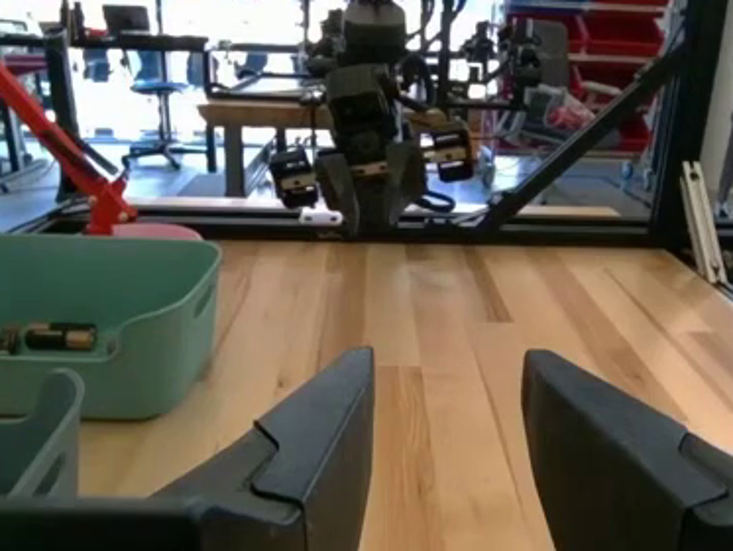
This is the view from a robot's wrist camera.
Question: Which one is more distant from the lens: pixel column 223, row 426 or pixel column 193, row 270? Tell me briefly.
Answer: pixel column 193, row 270

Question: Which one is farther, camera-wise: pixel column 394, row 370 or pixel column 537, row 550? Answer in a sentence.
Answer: I'd go with pixel column 394, row 370.

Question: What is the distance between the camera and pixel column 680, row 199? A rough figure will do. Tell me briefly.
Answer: 72 centimetres or so.

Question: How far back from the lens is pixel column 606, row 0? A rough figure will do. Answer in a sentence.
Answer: Pixel column 606, row 0 sits about 321 centimetres away.

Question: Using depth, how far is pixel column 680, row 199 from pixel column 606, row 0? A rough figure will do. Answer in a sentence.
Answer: The distance is about 296 centimetres.

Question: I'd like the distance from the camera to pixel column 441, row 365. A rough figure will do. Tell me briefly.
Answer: About 44 centimetres from the camera.

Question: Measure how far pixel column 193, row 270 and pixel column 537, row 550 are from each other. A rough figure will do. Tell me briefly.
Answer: Close to 32 centimetres.

